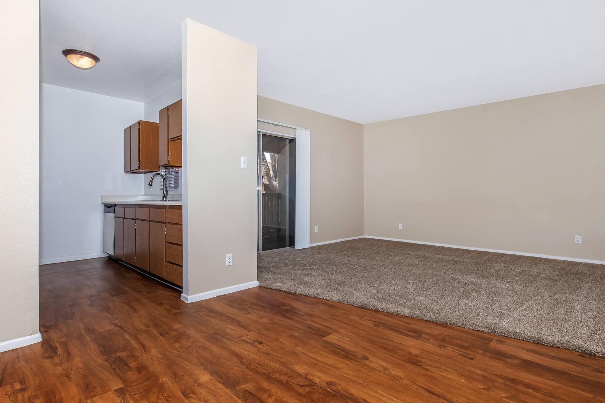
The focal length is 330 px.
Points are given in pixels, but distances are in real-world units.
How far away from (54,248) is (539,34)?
6.26 m

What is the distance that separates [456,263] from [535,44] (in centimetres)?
272

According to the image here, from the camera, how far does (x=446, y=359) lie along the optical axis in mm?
1868

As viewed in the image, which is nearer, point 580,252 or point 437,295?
point 437,295

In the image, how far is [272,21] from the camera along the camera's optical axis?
9.42 ft

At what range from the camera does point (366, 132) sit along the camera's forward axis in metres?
7.02

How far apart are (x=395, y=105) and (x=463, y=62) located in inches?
73.1

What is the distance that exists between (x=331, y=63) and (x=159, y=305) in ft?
10.4

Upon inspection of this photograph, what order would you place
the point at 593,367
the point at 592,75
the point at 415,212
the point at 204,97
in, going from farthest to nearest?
the point at 415,212 > the point at 592,75 > the point at 204,97 > the point at 593,367

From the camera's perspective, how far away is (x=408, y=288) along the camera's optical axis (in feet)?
10.6

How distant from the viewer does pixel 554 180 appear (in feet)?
15.8

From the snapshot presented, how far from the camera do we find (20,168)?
1.96 m

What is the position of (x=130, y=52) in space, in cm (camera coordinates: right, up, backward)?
(-184, 160, -340)

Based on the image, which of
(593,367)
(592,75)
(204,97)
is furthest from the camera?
(592,75)

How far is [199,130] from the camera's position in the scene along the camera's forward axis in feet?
9.37

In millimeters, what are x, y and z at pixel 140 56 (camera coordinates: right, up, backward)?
(-1789, 1603, -3519)

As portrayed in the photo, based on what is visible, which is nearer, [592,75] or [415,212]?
[592,75]

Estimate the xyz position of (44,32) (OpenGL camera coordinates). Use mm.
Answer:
(-2423, 1593, -2980)

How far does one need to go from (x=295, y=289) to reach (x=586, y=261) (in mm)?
4257

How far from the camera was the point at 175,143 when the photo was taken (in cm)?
404

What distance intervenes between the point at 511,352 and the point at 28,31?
3.51m

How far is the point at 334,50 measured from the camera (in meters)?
3.49

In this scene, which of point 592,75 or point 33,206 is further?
point 592,75
